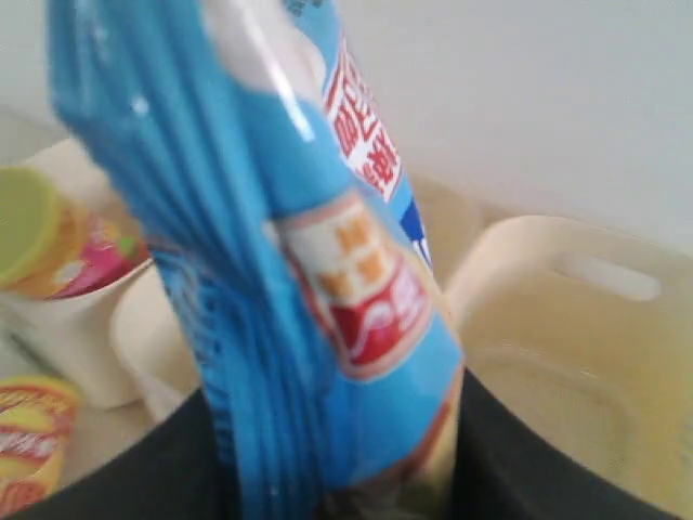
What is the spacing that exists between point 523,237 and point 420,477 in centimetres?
36.6

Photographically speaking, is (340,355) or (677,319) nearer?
(340,355)

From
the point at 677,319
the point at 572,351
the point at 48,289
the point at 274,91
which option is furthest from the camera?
the point at 572,351

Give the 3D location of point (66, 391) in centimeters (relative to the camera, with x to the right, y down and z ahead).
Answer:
(-21.5, 11.9, 41.7)

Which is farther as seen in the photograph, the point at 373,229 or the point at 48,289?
the point at 48,289

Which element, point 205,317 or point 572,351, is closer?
point 205,317

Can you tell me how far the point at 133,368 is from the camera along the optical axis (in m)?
0.33

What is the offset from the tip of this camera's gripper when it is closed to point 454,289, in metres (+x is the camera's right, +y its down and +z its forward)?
(0.077, 0.005, 0.252)

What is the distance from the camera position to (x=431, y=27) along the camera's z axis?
372mm

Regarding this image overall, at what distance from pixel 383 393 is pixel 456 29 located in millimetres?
347

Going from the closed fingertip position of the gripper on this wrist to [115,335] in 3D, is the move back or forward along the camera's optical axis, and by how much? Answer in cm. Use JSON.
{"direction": "forward", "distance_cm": 21.6}

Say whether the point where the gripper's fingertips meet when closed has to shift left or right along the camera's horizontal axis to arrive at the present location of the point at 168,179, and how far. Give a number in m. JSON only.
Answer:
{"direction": "left", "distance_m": 0.017}

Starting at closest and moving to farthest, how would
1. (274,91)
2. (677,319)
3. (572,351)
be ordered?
1. (274,91)
2. (677,319)
3. (572,351)

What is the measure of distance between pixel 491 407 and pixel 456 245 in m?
0.30

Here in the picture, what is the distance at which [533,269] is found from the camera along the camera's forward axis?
0.43m

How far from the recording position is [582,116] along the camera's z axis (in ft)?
1.16

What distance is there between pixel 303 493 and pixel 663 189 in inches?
14.45

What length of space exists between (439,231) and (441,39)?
140 mm

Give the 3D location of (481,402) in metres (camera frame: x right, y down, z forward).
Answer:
(0.023, 0.028, 0.090)

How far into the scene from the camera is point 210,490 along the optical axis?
70mm

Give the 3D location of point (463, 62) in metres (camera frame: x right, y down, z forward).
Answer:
(0.083, -0.122, 0.374)

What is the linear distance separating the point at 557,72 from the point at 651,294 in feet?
0.58

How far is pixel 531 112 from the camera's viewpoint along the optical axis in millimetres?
370

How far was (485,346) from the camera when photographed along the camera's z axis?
47.9cm

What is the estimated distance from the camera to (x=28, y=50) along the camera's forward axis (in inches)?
25.58

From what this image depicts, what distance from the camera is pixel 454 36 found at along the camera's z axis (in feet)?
1.20

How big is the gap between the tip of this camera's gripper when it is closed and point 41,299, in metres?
0.29
